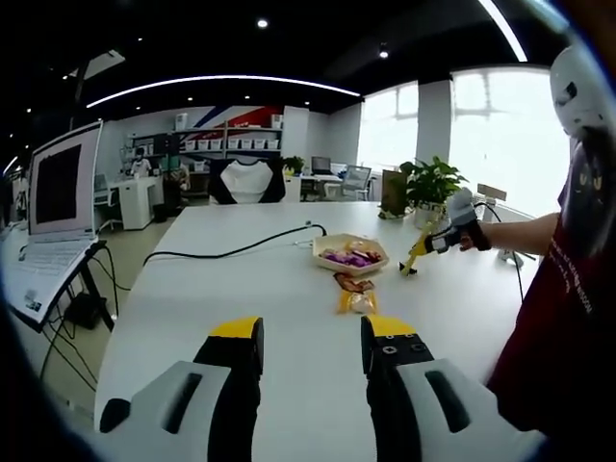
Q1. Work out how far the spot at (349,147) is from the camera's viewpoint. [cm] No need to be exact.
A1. 438 cm

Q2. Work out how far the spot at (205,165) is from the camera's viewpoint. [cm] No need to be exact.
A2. 418 cm

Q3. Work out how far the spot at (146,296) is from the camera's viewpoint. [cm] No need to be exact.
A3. 28 cm

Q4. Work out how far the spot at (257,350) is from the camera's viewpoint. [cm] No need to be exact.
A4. 9 cm

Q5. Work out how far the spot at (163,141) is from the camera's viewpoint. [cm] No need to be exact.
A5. 261 cm

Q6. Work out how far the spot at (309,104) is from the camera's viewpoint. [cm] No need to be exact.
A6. 469 cm

